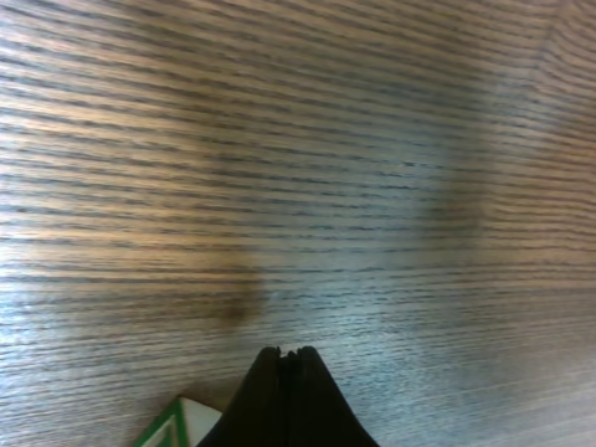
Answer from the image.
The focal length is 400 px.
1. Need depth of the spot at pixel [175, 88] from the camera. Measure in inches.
I'd estimate 2.9in.
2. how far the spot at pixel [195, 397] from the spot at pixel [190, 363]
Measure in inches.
0.5in or so.
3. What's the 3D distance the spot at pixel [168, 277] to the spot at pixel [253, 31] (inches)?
Best guess: 2.1in.
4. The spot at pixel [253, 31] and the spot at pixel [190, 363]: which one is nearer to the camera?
The spot at pixel [253, 31], it seems.
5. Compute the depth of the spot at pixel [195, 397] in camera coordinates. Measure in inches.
4.2in, roughly.
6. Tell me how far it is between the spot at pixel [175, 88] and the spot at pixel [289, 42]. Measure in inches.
0.9in or so.
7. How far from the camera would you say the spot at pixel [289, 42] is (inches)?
That's 3.1in.
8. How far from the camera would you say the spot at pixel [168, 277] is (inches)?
About 3.5in from the camera.
